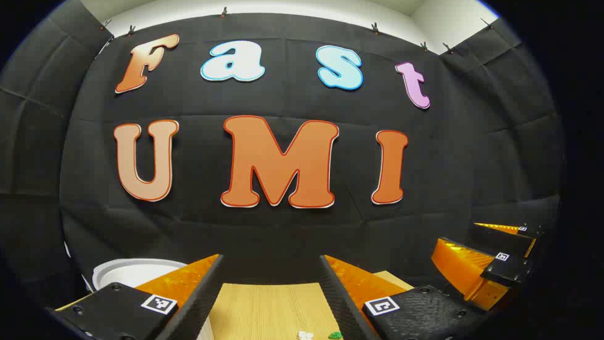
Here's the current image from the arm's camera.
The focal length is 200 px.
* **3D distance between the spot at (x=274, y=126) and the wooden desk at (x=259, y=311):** 526 mm
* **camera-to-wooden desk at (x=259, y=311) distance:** 351 mm
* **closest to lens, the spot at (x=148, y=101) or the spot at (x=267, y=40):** the spot at (x=148, y=101)
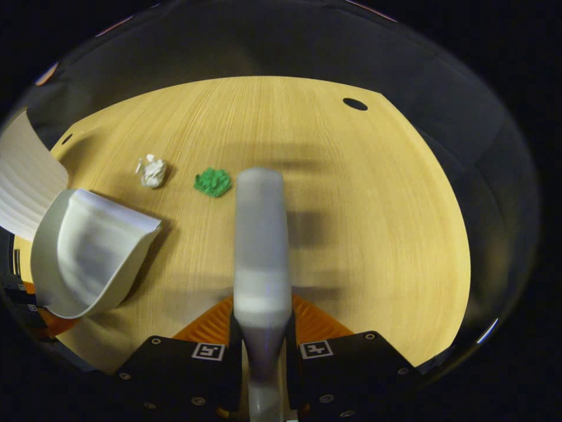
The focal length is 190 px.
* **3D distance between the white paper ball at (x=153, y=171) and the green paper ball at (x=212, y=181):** 84 mm
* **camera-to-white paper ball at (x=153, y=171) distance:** 189 mm
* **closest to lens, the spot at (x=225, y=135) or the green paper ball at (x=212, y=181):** the green paper ball at (x=212, y=181)
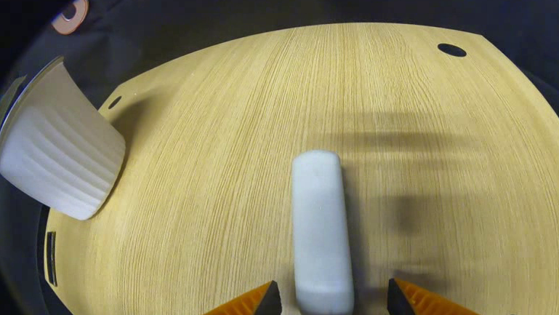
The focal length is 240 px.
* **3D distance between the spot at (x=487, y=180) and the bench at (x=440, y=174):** 44 mm
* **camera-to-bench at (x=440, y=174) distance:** 147 mm
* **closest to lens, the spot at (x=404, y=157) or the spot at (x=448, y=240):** the spot at (x=448, y=240)
